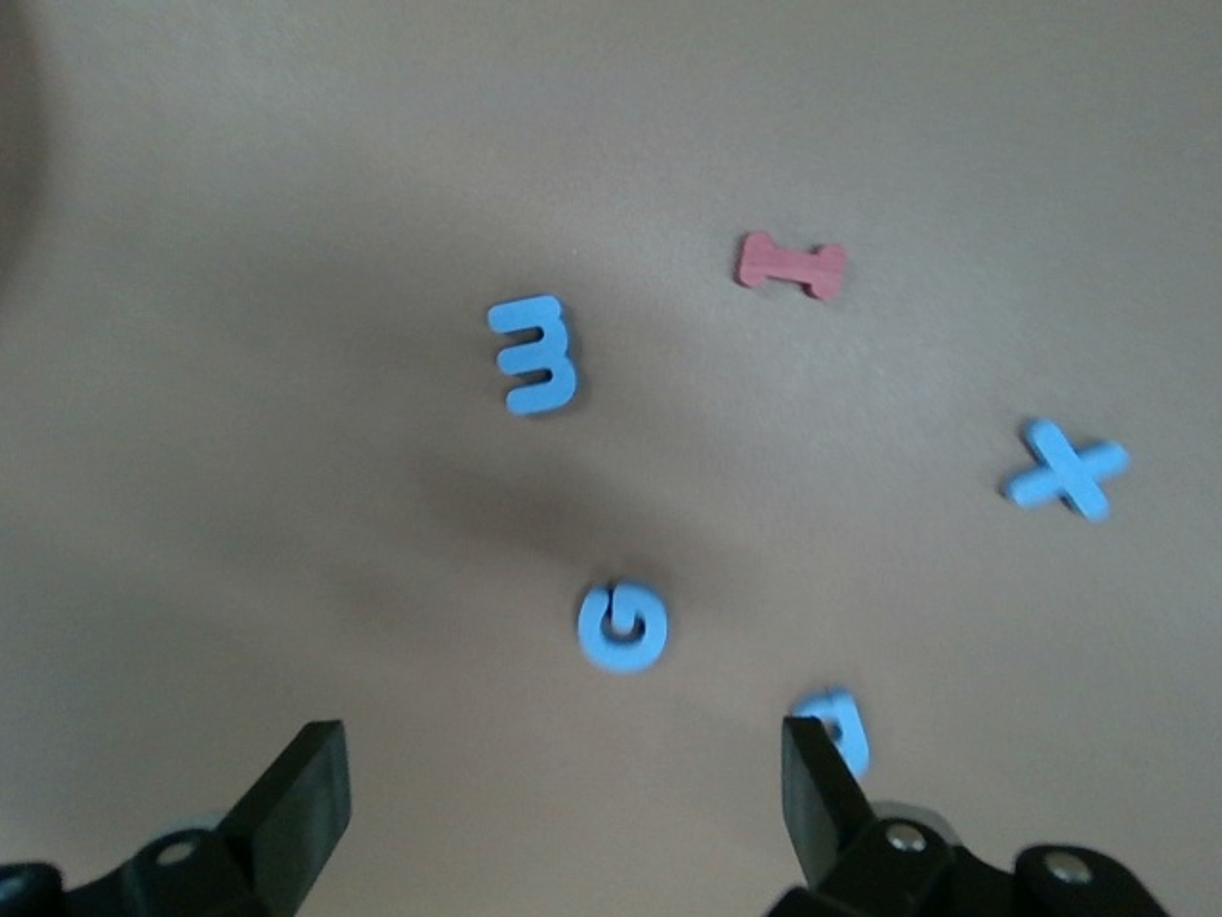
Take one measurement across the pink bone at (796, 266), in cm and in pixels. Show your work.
True size ≈ 3.3 cm
Edge pixels: (741, 257), (843, 275)
Size in the image = √((843 − 741)² + (275 − 257)²) = 104 px
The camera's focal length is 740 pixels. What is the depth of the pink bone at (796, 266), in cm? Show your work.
Depth = focal length × true size / size in the image = 740 × 3.3 / 104 = 23.5 cm
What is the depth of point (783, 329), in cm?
24.7
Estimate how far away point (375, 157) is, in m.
0.241
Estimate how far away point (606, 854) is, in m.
0.289
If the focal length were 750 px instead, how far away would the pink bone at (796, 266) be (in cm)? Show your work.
Depth = focal length × true size / size in the image = 750 × 3.3 / 104 = 23.8 cm
